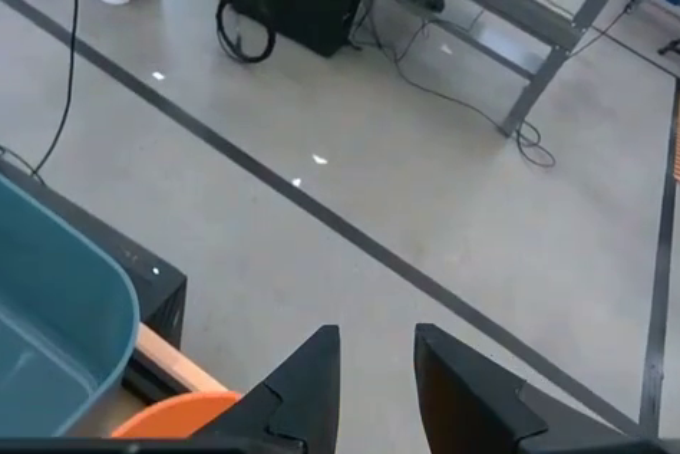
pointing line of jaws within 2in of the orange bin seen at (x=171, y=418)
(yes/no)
No
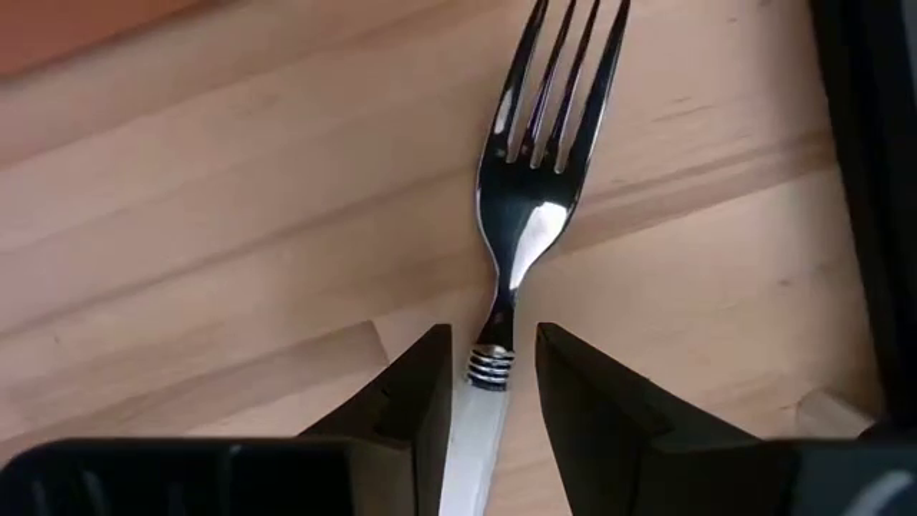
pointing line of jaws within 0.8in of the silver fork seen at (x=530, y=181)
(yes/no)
No
